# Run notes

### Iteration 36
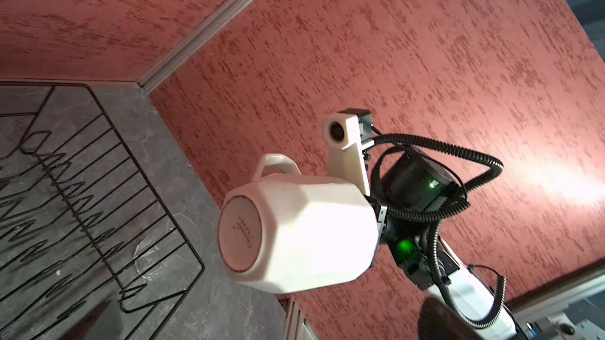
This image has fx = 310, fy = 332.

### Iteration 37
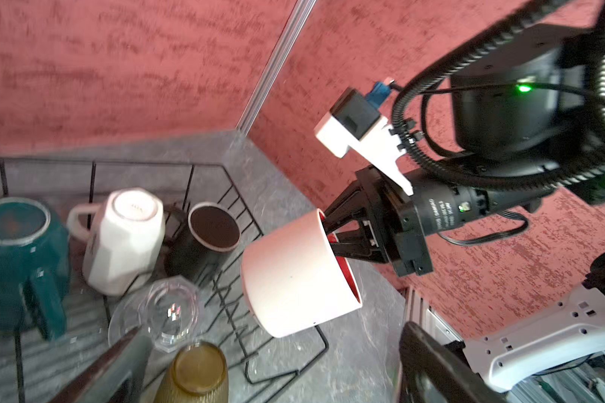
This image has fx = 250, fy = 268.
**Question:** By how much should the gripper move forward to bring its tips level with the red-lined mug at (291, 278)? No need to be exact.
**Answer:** 3 inches


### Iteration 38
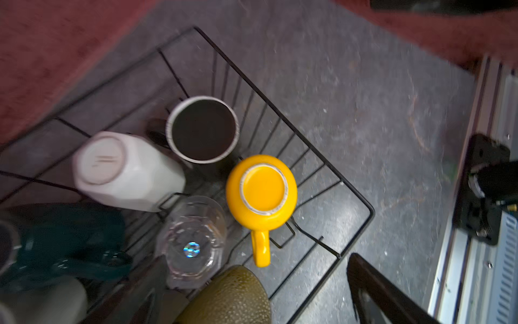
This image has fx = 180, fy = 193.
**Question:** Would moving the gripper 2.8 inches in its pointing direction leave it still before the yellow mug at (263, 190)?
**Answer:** Yes

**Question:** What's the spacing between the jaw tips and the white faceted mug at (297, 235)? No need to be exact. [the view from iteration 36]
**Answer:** 4 inches

